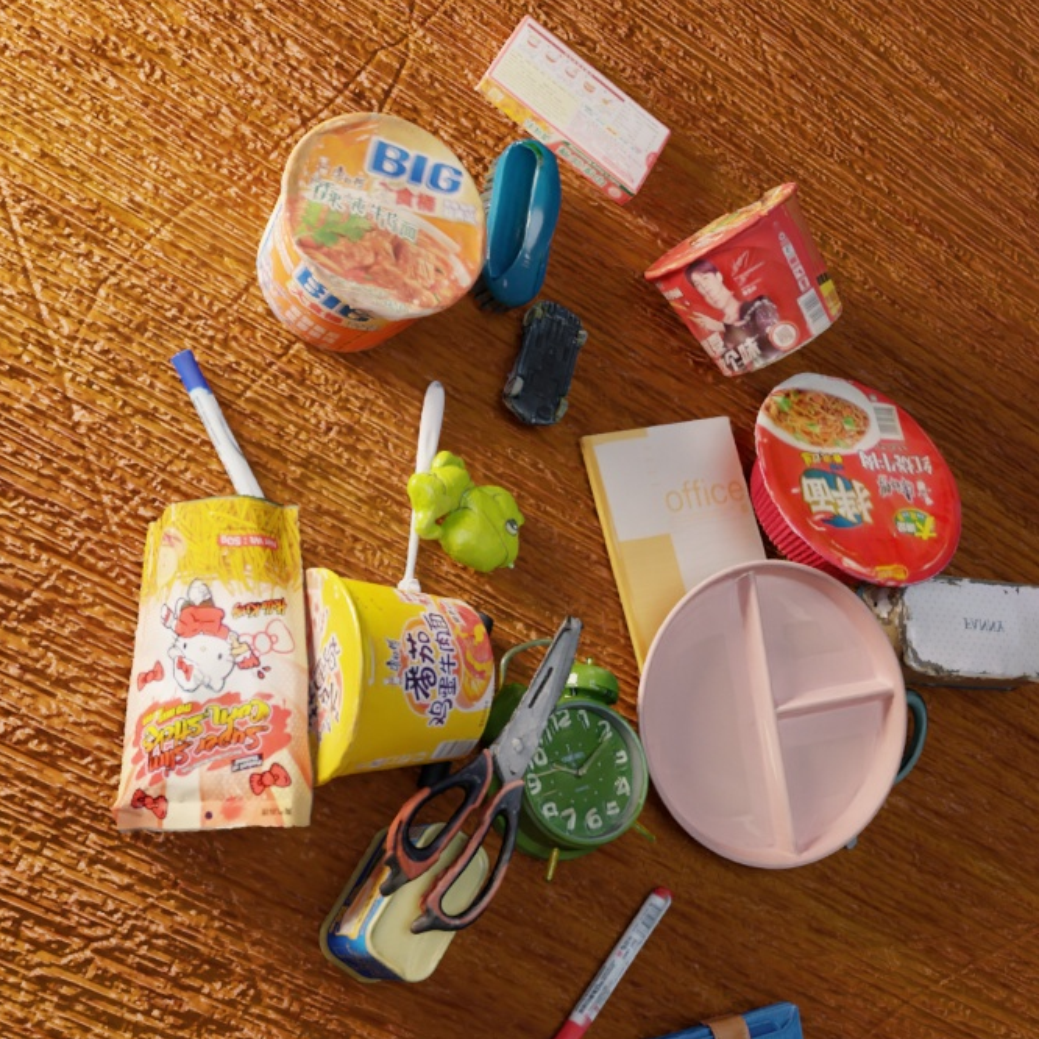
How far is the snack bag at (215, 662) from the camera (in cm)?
90.9
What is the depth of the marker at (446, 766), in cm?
100.6
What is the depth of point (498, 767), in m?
0.895
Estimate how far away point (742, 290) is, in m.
1.092
